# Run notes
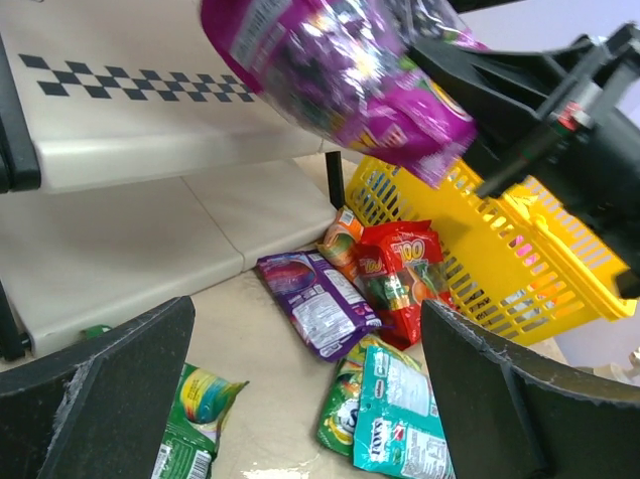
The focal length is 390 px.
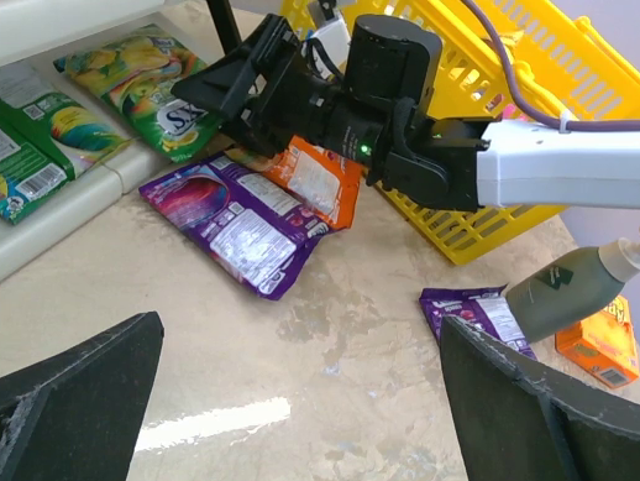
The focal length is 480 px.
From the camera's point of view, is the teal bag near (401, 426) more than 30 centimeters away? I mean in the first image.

Yes

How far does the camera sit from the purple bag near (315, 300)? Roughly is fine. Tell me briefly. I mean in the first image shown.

Maybe 50 centimeters.

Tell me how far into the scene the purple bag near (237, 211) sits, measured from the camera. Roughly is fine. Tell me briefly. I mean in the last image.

I'd say 47 centimeters.

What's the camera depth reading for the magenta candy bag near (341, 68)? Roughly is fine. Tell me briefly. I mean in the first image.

The depth is 19 centimeters.

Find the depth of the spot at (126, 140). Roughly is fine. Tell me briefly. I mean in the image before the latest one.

It's about 22 centimeters away.

